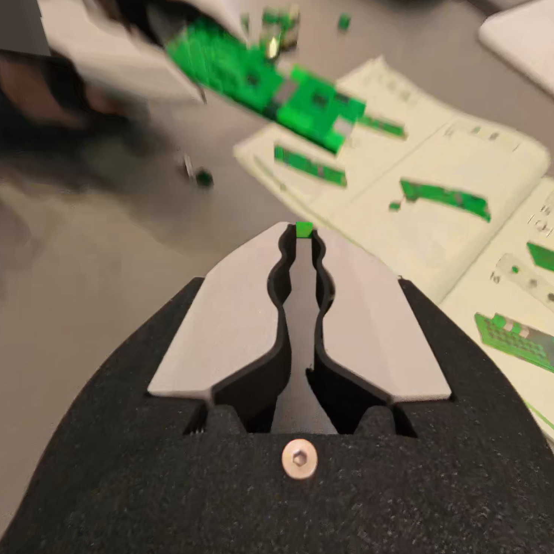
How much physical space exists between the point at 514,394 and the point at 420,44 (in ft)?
1.216

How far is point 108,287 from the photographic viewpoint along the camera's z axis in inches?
8.08

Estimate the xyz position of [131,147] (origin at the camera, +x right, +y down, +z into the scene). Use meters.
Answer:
(-0.116, -0.105, 0.245)

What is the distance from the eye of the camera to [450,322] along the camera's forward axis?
0.077m

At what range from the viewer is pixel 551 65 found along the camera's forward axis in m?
0.270

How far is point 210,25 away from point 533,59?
34.4 centimetres

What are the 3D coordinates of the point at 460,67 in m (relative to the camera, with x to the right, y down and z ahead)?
(0.189, -0.215, 0.276)

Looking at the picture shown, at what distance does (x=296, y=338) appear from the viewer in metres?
0.191

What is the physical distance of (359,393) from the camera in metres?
0.068

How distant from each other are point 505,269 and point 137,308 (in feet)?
0.818

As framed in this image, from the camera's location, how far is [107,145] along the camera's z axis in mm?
246

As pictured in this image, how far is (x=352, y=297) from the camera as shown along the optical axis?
87mm

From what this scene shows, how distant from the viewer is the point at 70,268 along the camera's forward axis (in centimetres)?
21.1

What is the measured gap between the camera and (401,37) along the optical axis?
29.3 cm

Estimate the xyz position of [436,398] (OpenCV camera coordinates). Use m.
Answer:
(0.033, 0.025, 0.062)

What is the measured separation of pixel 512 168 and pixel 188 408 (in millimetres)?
267

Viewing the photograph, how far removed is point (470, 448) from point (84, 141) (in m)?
0.306

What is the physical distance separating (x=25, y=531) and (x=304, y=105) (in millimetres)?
149
